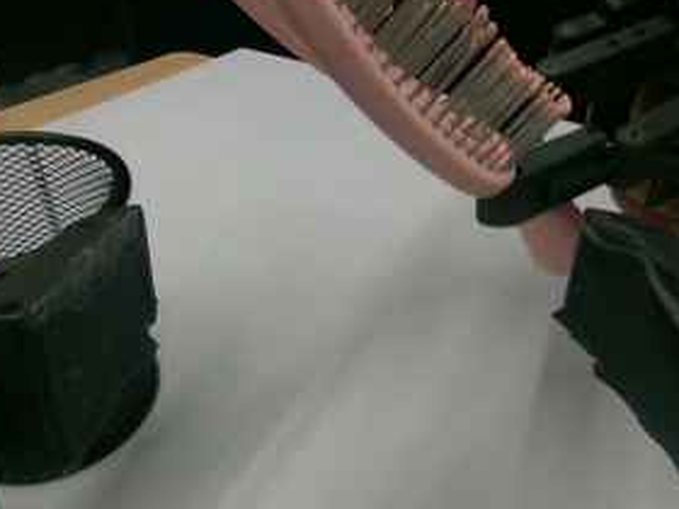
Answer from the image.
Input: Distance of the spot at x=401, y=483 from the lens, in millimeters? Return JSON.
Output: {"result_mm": 199}
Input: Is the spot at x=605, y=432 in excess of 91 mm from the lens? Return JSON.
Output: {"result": true}
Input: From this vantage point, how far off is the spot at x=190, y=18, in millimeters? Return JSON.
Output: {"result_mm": 1339}
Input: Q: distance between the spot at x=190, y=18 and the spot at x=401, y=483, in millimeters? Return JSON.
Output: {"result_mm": 1396}
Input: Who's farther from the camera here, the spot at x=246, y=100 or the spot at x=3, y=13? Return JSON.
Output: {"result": "spot at x=3, y=13"}
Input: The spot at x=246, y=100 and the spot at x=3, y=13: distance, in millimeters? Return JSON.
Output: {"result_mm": 2003}
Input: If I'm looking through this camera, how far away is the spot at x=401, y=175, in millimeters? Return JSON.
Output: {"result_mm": 394}
